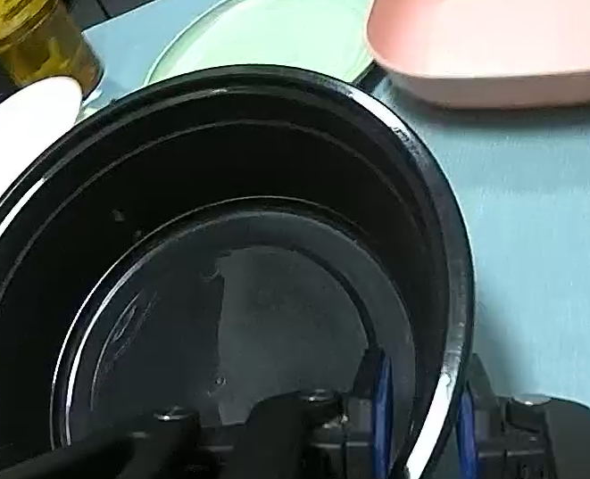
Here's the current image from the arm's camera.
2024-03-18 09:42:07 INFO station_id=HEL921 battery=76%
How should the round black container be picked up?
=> Grip it firmly by the rim and keep it level as you lift.
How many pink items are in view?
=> Just one
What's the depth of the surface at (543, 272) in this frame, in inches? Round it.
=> About 8 in.
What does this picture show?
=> A gripper holds the rim of a round black container over a light blue surface, with pink, green and white items and a jar of something yellowish behind it.
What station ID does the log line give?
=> The station ID is HEL921.
